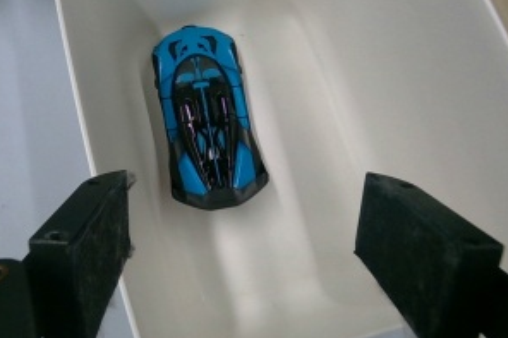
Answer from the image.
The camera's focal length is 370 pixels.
**check: width of the blue toy car < 100 mm? Reply YES or NO.**
YES

**Find the depth of the blue toy car. In mm, please. Tell me briefly.**
The blue toy car sits about 267 mm away.

